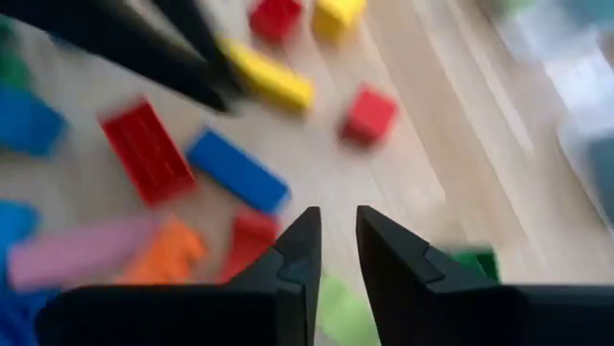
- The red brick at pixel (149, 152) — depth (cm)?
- The red brick at pixel (149, 152) sits about 19.2 centimeters away.
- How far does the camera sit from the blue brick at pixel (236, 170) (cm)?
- 20.4 centimeters or so.
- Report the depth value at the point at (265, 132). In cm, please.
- It's about 22.7 centimeters away.
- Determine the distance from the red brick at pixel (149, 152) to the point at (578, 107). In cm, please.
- It's about 34.8 centimeters.
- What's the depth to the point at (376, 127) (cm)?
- Around 20.7 centimeters.
